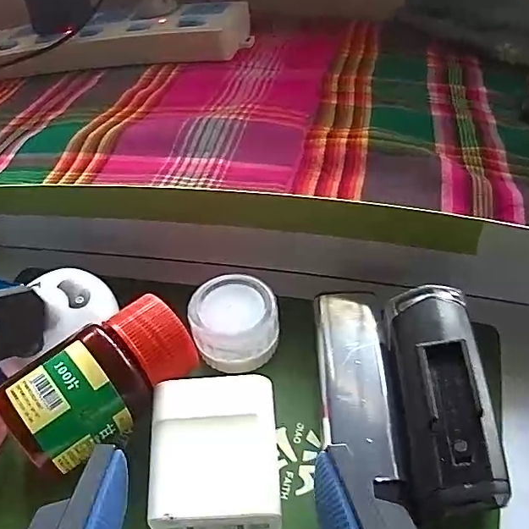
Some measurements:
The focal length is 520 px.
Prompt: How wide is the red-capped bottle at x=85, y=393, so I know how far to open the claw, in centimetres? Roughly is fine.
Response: 3 cm.

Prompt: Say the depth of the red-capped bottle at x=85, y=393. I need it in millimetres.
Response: 134 mm.

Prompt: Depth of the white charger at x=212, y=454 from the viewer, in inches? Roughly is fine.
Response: 5 in.

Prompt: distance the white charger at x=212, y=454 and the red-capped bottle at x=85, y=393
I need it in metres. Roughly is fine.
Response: 0.04 m.

